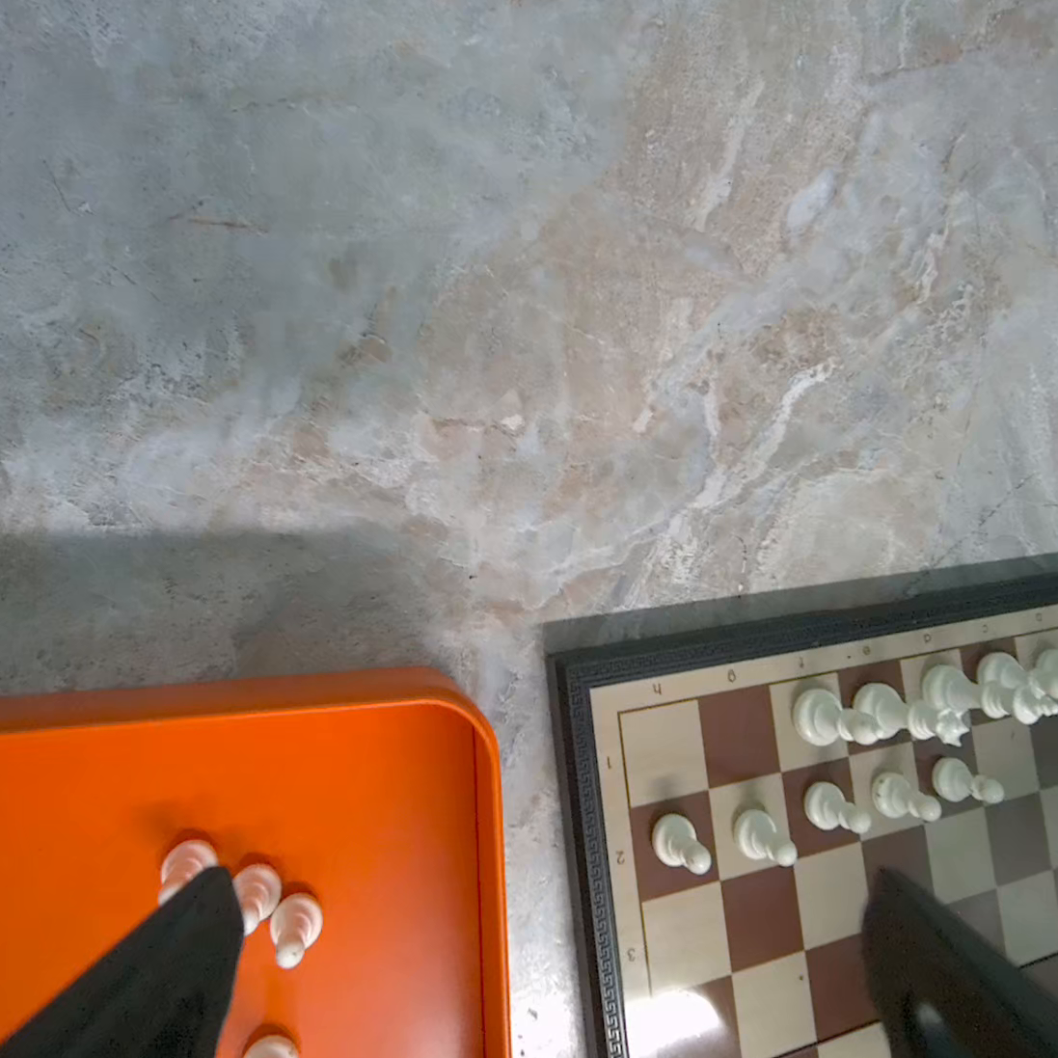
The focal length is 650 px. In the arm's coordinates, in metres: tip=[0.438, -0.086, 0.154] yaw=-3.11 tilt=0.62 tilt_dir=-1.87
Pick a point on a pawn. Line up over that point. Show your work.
Pawn: at (296, 925)
Going straight down, the gripper lands at: (450, 729)
Offset right in the image ≈ -0.048 m
Offset up in the image ≈ -0.052 m
Image right, in the arm's axes = (cos(yaw), sin(yaw)) = (cos(-3.11), sin(-3.11)) = (-1.000, -0.032)
Image up, in the arm's axes = (-sin(yaw), cos(yaw)) = (0.032, -1.000)
Move = offset right × image right + offset up × image up = -0.048 × (-1.000, -0.032) + (-0.052) × (0.032, -1.000) = (0.046, 0.054) m
New position = tip + move = (0.438, -0.086) + (0.046, 0.054) = (0.484, -0.032) m
Length of the move = √(0.046² + 0.054²) = 0.071 m
Lined up to begin with (within 0.02 m)? 0.071 ≥ 0.02, so no
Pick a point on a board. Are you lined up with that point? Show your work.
Board: at (727, 997)
Going straight down, the gripper lands at: (450, 729)
Offset right in the image ≈ 0.100 m
Offset up in the image ≈ -0.090 m
Image right, in the arm's axes = (cos(yaw), sin(yaw)) = (cos(-3.11), sin(-3.11)) = (-1.000, -0.032)
Image up, in the arm's axes = (-sin(yaw), cos(yaw)) = (0.032, -1.000)
Move = offset right × image right + offset up × image up = 0.100 × (-1.000, -0.032) + (-0.090) × (0.032, -1.000) = (-0.103, 0.087) m
New position = tip + move = (0.438, -0.086) + (-0.103, 0.087) = (0.335, 0.001) m
Length of the move = √((-0.103)² + 0.087²) = 0.135 m
Lined up (within 0.02 m)? 0.135 ≥ 0.02, so no
